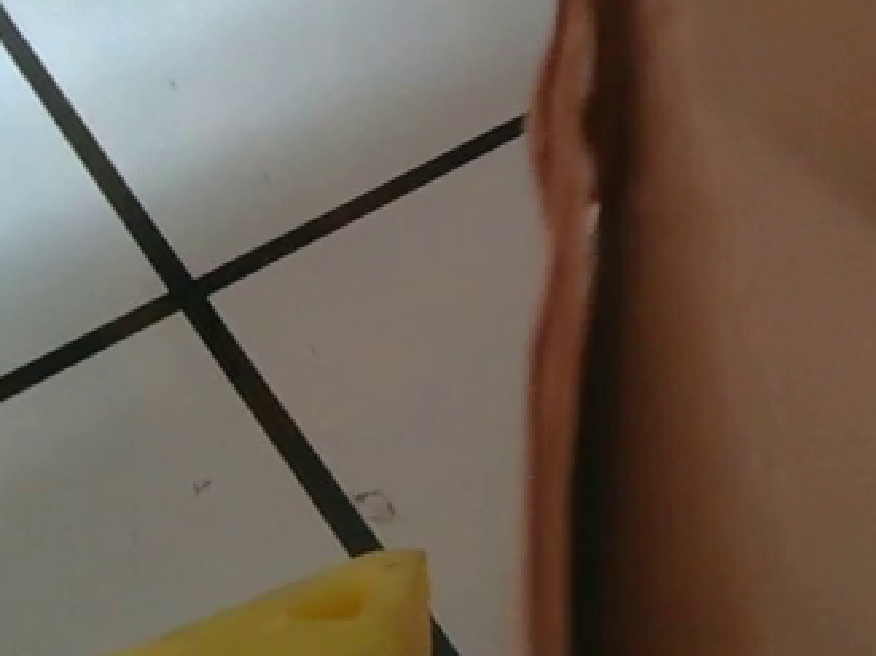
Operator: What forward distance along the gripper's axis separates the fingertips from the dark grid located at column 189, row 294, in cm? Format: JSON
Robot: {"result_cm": 6.5}
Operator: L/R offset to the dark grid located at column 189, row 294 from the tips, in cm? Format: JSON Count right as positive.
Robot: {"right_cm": -4.4}
